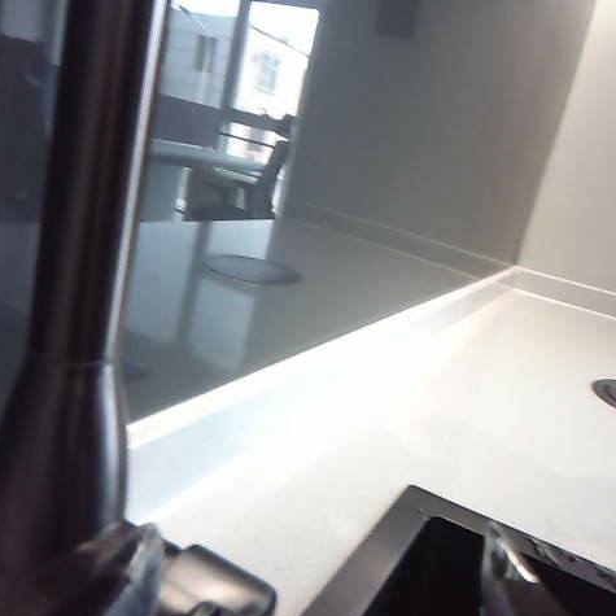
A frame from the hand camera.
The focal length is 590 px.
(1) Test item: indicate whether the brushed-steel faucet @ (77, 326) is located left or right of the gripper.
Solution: Left.
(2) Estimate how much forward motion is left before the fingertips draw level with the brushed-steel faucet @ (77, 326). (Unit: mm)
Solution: 73 millimetres.
